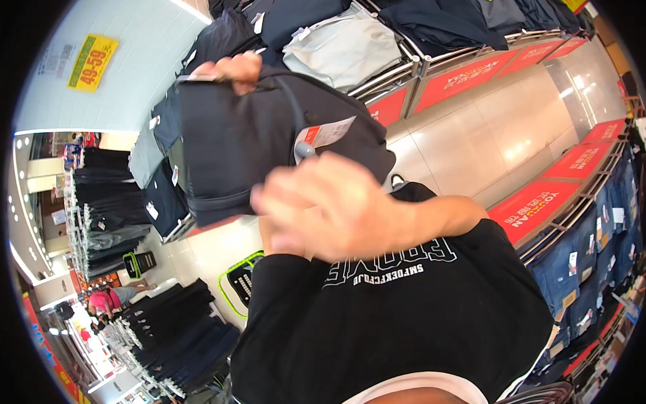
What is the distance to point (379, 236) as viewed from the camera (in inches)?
7.05

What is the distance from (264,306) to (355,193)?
20.4 centimetres

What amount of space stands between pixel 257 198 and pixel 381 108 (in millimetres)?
829

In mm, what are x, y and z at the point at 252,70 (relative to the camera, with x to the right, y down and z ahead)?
(-74, -135, 180)

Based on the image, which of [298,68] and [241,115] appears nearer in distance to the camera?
[241,115]

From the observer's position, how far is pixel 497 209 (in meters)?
0.902

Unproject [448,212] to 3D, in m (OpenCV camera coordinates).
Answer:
(0.163, 0.013, 0.242)

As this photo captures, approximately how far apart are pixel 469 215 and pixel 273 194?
275mm

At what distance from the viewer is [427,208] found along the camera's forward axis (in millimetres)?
226

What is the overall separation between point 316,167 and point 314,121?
9.0 cm

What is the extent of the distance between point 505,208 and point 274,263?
1233mm

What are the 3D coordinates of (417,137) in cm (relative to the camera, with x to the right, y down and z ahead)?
(60.6, -41.9, 123.4)

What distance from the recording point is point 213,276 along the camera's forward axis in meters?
1.988

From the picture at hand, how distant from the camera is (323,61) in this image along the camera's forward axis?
540mm

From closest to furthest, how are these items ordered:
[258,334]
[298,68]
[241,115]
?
[241,115] < [258,334] < [298,68]

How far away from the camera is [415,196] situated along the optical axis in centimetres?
49.4

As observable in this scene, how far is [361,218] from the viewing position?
0.521 feet

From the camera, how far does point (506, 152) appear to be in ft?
3.349

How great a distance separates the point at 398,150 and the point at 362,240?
1.241m

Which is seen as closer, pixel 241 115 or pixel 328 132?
pixel 241 115

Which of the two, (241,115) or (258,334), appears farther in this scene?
(258,334)

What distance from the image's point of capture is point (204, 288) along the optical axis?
1.929m

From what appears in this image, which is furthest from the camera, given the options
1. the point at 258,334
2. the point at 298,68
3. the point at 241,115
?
the point at 298,68
